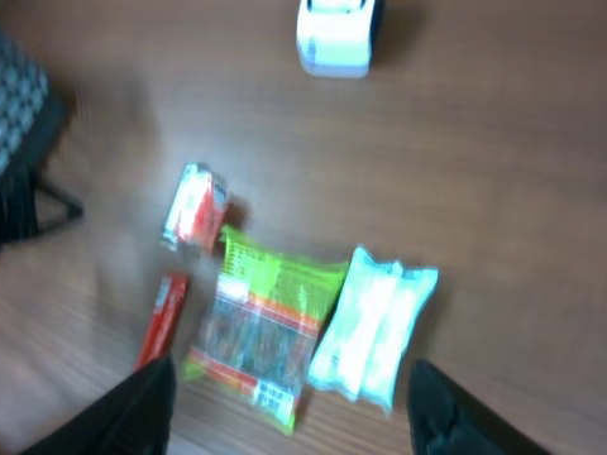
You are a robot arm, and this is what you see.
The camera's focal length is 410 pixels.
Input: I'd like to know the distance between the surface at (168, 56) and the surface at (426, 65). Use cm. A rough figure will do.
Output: 38
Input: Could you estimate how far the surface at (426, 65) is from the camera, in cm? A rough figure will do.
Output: 47
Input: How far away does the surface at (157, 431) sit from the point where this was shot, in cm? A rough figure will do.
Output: 8
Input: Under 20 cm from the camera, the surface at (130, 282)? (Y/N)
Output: N
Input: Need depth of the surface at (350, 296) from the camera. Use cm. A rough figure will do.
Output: 39
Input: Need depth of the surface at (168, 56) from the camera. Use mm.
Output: 606
